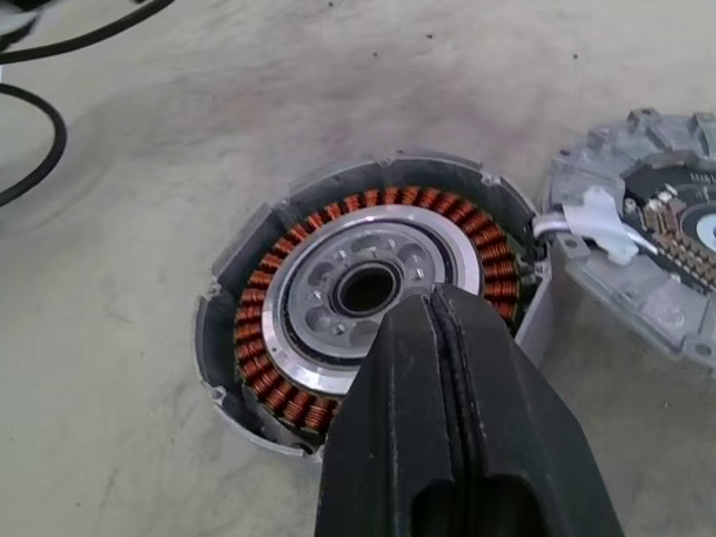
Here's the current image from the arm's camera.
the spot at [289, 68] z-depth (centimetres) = 28.2
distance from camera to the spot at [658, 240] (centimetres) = 12.5
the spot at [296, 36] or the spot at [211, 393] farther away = spot at [296, 36]
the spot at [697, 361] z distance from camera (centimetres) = 10.2
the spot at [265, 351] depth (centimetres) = 15.1
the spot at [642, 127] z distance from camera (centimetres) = 14.8
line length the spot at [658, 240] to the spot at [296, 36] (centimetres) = 24.0
